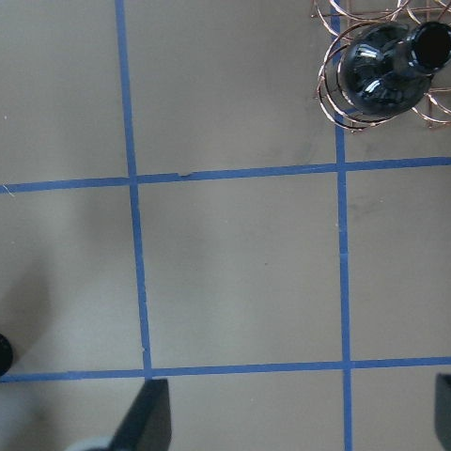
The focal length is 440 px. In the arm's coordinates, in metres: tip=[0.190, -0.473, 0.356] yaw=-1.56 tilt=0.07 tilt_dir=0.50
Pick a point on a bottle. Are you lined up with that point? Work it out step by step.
Bottle: at (389, 65)
Where the gripper would land: (288, 259)
Error right in the image ≈ 0.071 m
Error up in the image ≈ 0.161 m
Image right, in the arm's axes = (cos(yaw), sin(yaw)) = (cos(-1.56), sin(-1.56)) = (0.011, -1.000)
Image up, in the arm's axes = (-sin(yaw), cos(yaw)) = (1.000, 0.011)
Move = error right × image right + error up × image up = 0.071 × (0.011, -1.000) + 0.161 × (1.000, 0.011) = (0.162, -0.069) m
Goal = tip + move = (0.190, -0.473) + (0.162, -0.069) = (0.352, -0.542) m
Length of the move = √(0.162² + (-0.069)²) = 0.176 m
Lined up (within 0.02 m)? 0.176 ≥ 0.02, so no
